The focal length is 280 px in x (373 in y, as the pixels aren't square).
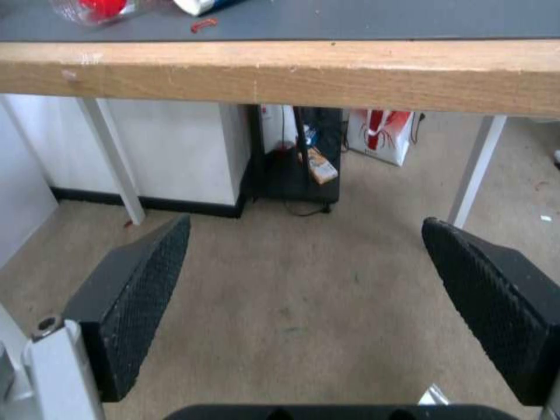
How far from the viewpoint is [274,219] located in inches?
45.44

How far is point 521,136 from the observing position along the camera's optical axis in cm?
142.5

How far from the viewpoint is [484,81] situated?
0.508ft

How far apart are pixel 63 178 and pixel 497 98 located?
1.546 m

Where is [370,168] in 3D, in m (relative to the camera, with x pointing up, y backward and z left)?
(0.153, -1.332, -0.430)

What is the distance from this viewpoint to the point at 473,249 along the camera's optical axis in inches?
3.56

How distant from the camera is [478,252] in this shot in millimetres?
89

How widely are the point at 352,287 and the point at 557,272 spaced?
0.671 metres

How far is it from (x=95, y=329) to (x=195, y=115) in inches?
38.32

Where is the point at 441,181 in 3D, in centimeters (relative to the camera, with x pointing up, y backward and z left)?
(10.2, -124.6, -71.8)

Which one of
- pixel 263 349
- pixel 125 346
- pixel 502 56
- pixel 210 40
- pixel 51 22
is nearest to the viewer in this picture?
pixel 125 346

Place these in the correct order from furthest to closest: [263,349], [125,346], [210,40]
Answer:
[263,349] > [210,40] > [125,346]

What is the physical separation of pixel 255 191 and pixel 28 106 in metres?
0.906

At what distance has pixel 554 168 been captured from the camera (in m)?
1.251

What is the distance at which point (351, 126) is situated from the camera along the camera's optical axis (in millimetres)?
1363

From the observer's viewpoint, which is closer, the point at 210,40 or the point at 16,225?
the point at 210,40

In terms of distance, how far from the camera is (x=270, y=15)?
256mm

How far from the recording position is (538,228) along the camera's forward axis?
1.042 meters

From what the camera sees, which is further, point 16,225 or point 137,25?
point 16,225

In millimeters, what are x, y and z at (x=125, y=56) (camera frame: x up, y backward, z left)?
(89, -214, 117)

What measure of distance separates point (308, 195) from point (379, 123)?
16.89 inches

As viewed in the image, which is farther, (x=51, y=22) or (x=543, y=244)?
(x=543, y=244)

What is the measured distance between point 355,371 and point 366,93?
0.729 meters
